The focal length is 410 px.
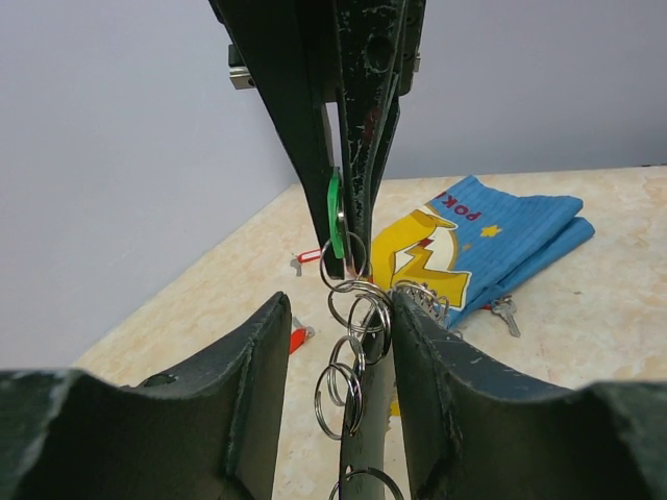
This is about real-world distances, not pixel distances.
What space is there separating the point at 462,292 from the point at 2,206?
0.586 m

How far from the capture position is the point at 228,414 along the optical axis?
71 mm

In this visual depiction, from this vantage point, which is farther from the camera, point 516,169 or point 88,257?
point 516,169

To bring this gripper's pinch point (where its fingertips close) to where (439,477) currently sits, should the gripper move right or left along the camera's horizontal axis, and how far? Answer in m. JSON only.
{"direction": "right", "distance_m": 0.018}

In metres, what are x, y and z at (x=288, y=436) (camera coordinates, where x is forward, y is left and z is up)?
(0.373, 0.047, -0.171)

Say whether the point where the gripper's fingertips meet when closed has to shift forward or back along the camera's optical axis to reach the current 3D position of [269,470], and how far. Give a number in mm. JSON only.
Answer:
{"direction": "back", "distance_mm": 40}

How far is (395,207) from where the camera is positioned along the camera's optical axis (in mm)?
691

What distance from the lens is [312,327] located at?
0.496m

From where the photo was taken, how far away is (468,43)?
656 mm

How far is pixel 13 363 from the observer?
547 mm

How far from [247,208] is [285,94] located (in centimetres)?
76.0

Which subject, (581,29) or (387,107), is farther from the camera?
(581,29)

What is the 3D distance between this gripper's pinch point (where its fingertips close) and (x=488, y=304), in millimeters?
324

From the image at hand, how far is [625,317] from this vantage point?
0.367m

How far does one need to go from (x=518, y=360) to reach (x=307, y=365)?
213mm

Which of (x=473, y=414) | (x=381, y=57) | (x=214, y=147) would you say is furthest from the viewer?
(x=214, y=147)

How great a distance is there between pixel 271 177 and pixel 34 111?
44.5 centimetres

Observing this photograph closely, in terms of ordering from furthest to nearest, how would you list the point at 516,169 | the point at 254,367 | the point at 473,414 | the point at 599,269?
the point at 516,169
the point at 599,269
the point at 254,367
the point at 473,414

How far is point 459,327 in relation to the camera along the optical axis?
0.419 meters

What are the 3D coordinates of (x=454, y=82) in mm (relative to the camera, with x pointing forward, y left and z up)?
(702, -201, 291)

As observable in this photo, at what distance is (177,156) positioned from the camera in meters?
0.719

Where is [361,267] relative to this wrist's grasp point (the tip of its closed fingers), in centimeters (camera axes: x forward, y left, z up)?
(0.3, -0.7, 1.3)

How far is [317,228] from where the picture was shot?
0.479 ft

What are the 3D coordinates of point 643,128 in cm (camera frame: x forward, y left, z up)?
(59.8, -45.3, 18.1)

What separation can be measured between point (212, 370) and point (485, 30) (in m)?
0.713

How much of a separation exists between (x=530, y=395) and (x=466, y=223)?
0.497 m

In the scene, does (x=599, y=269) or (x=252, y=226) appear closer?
(x=599, y=269)
